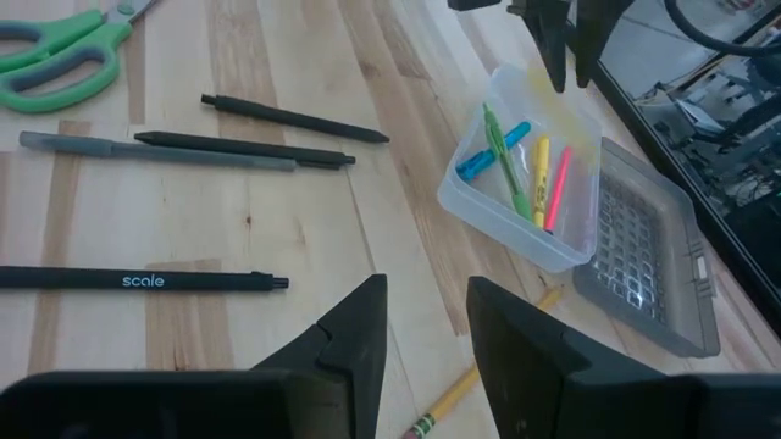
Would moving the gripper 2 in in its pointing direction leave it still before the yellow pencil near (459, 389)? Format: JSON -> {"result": true}
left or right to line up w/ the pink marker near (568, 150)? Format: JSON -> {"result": "right"}
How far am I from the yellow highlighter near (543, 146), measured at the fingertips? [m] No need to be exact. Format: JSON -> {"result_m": 0.35}
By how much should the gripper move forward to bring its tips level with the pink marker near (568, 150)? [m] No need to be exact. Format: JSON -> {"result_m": 0.34}
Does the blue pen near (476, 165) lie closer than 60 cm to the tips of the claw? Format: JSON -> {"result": true}
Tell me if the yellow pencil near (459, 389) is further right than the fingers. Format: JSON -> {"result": true}
